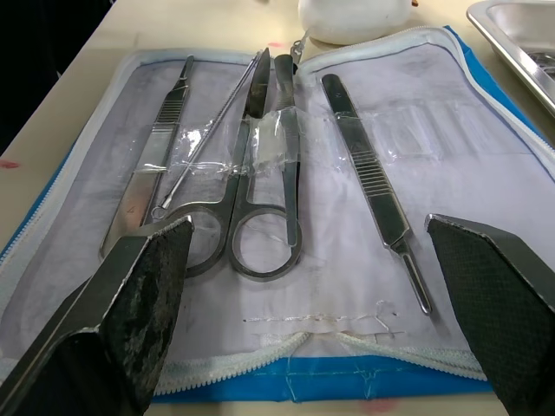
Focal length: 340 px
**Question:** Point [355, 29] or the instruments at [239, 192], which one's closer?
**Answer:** The instruments at [239, 192], by the look of it.

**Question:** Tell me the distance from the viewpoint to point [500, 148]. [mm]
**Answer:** The camera is 113 millimetres from point [500, 148].

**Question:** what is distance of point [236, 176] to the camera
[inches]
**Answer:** About 4.4 inches from the camera.

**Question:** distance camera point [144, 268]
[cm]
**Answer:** About 6.7 centimetres from the camera.

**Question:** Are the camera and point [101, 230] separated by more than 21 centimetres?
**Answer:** nope

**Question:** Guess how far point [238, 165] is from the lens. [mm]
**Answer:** That's 114 millimetres.

